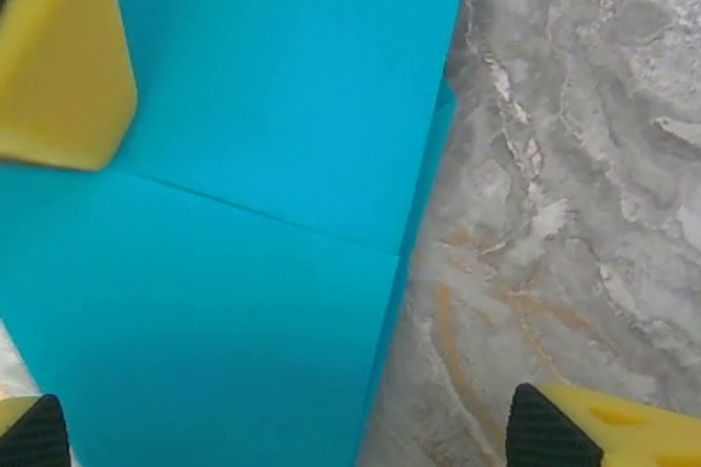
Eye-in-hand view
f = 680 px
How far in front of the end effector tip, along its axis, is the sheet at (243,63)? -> about 58 millimetres
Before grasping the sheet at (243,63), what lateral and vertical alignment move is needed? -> left 8 millimetres, then up 34 millimetres
